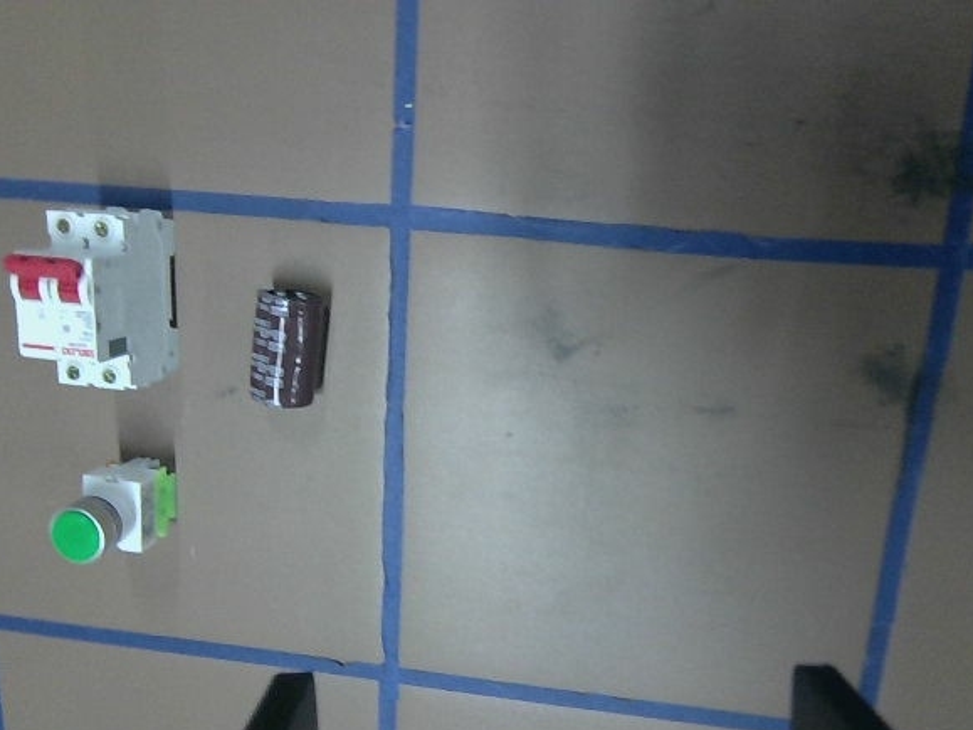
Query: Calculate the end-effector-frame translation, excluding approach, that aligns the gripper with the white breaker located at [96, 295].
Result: Left 17.3 cm, up 8.6 cm.
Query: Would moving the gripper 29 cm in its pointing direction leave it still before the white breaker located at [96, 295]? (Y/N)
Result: N.
